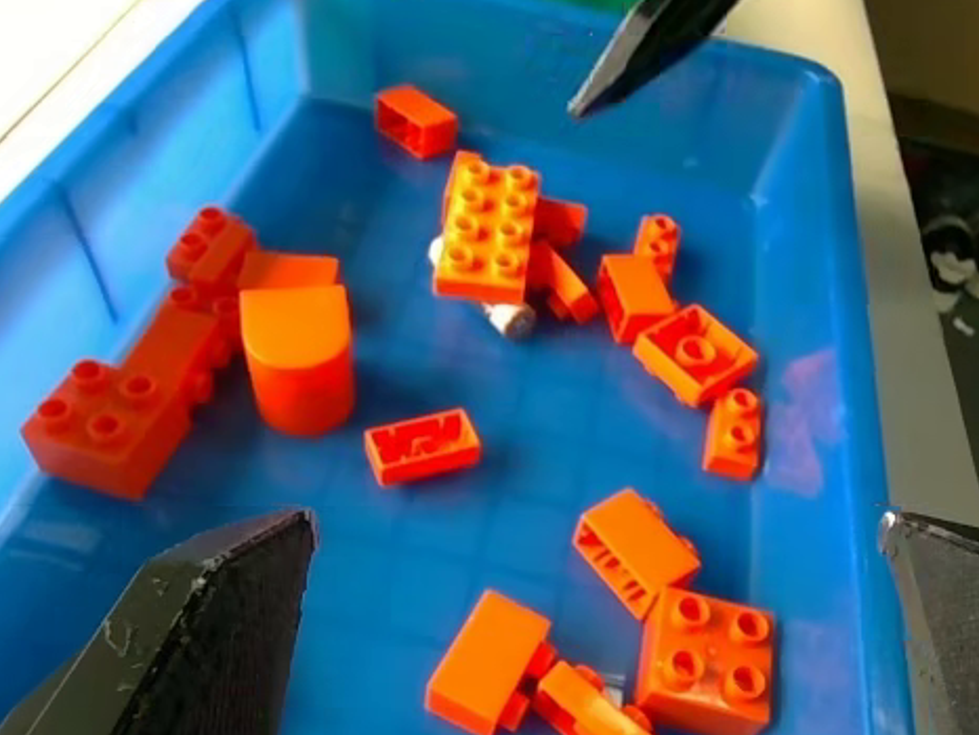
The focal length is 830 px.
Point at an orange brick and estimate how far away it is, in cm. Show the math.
Pixel: (704, 670)
Edges: (691, 732), (725, 600)
Size in pixels = sqrt((725 - 691)^2 + (732 - 600)^2) = 136 px
True size: about 3.3 cm
Distance = focal length * true size / size in pixels = 830 * 3.3 / 136 = 20.1 cm
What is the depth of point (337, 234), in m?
0.291
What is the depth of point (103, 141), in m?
0.222
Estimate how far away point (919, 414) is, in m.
0.286
